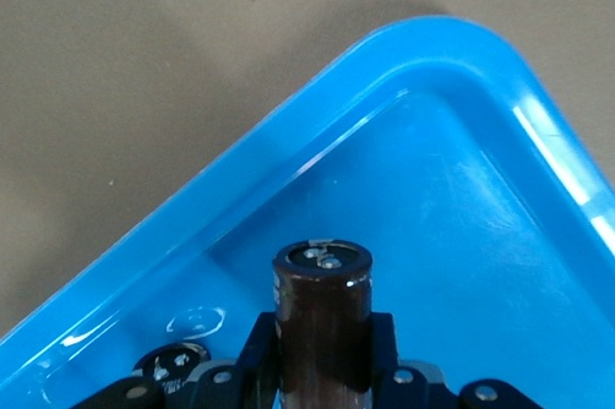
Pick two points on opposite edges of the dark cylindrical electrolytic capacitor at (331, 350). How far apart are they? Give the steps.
Physical span ≈ 2.7 cm
Edge pixels: (279, 350), (370, 350)
Apparent span = 370 − 279 = 91 px
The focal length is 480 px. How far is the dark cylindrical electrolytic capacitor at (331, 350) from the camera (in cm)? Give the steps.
Distance from the camera = focal length × physical span / apparent span = 480 × 2.7 / 91 = 14.2 cm
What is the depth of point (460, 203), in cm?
18.1
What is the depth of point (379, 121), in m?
0.172
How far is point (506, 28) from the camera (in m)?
0.165
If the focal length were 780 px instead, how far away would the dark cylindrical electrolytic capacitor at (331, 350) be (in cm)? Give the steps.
Distance from the camera = focal length × physical span / apparent span = 780 × 2.7 / 91 = 23.1 cm
